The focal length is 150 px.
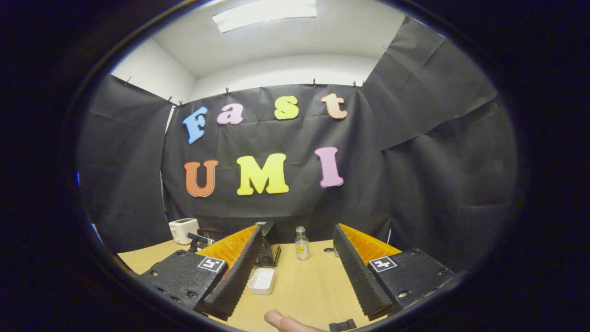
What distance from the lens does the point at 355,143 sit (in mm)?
1003

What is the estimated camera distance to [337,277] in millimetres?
382

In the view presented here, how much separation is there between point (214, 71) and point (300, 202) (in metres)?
2.55

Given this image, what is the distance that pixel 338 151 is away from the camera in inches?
38.84

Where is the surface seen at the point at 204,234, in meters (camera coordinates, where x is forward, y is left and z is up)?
(0.520, 0.421, -0.344)

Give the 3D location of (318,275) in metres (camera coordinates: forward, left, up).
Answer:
(0.420, -0.083, -0.461)

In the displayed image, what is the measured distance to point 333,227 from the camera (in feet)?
2.93

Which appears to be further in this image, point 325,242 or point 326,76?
point 326,76

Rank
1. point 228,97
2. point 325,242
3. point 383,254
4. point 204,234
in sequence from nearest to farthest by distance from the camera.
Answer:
1. point 383,254
2. point 204,234
3. point 325,242
4. point 228,97

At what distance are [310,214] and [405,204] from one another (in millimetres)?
620

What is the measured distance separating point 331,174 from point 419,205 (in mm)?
613

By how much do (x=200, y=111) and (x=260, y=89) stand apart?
572mm

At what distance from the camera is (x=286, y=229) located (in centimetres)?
89.9

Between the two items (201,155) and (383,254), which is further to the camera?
(201,155)

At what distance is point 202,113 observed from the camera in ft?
3.31

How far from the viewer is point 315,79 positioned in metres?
1.17

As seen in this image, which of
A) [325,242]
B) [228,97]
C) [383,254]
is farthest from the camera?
[228,97]

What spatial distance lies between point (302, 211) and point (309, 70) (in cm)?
178.0

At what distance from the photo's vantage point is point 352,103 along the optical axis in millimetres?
1057

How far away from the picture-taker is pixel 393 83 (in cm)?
65.5

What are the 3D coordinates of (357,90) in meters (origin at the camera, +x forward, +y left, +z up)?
(1.091, -0.556, 0.810)

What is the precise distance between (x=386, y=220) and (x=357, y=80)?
4.629ft
